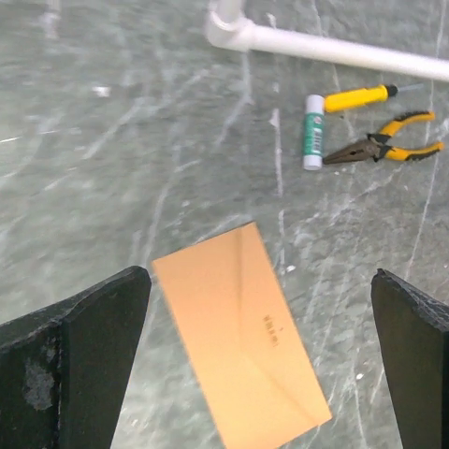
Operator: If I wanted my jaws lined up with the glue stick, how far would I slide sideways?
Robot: right 45mm
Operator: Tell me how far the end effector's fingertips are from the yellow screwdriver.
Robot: 360mm
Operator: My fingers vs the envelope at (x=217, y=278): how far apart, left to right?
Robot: left 54mm
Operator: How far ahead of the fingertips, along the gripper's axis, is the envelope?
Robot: 135mm
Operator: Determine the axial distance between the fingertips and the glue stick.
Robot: 297mm
